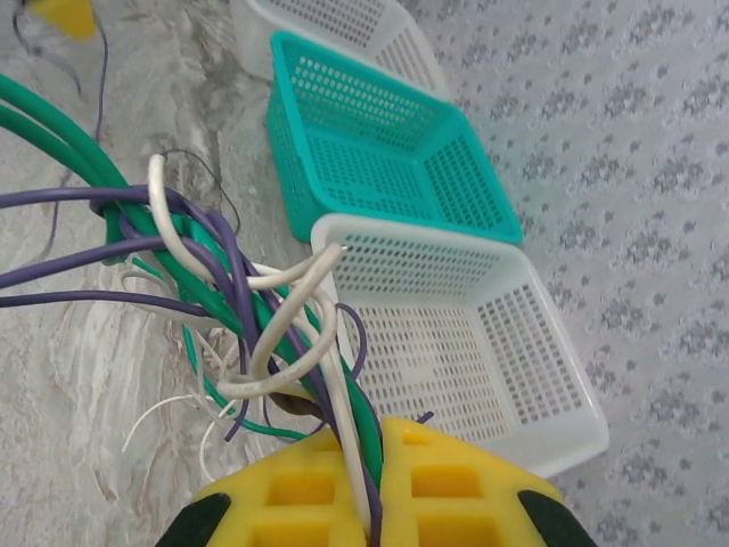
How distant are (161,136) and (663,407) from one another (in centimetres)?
63.8

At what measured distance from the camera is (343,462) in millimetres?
73

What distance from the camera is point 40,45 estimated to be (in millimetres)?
438

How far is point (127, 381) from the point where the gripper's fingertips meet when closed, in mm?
309

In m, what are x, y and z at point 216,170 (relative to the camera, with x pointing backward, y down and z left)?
(-0.493, -0.115, 0.166)

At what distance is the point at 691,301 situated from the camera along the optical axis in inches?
19.25

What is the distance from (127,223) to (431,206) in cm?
65.8

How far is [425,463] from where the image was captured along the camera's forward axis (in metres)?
0.072

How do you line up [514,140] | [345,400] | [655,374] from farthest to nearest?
1. [514,140]
2. [655,374]
3. [345,400]

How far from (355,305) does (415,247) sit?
0.094 meters

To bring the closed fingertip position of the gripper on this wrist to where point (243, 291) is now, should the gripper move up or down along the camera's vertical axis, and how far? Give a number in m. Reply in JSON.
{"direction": "up", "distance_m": 0.033}

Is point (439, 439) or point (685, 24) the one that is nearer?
point (439, 439)

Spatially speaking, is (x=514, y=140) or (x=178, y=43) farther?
(x=514, y=140)

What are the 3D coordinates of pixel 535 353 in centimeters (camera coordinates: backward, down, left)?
(-56.6, 10.2, -21.7)

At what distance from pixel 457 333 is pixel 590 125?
0.322 m

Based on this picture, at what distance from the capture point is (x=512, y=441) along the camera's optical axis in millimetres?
531

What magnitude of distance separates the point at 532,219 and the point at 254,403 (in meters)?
0.459

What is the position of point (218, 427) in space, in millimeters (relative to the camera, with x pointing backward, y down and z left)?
(-360, 125, 120)

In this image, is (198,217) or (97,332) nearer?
(198,217)

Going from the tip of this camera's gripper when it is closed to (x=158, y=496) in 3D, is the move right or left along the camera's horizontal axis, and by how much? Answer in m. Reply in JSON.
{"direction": "left", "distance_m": 0.148}

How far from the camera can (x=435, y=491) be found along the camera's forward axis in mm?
72

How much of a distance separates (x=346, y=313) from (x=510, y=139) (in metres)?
0.381

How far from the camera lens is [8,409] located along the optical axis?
288mm

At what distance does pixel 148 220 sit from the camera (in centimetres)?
7.7

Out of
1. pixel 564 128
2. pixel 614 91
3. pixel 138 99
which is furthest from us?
pixel 564 128

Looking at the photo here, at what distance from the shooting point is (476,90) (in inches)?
28.00

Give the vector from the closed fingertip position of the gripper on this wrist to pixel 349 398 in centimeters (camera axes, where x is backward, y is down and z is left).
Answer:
(2.2, -1.6, 0.4)
